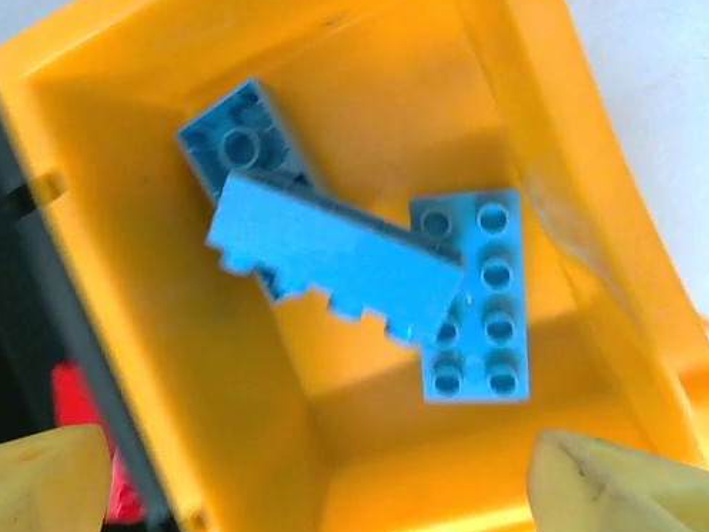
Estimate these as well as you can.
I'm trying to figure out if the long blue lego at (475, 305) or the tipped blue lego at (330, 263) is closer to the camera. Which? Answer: tipped blue lego
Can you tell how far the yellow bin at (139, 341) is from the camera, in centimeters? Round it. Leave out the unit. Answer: 13
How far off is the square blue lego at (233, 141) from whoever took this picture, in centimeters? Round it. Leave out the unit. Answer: 18
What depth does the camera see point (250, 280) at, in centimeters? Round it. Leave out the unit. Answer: 19
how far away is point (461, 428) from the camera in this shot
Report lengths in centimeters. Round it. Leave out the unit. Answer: 20
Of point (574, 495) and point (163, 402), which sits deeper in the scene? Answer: point (163, 402)
